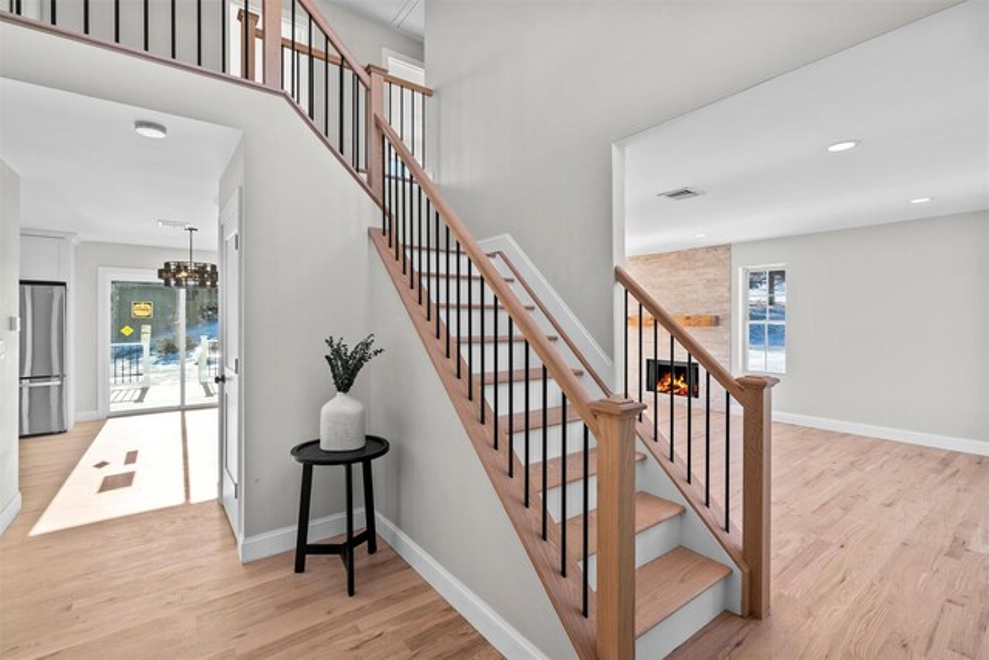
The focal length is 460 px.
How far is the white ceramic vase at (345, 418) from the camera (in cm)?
250.8
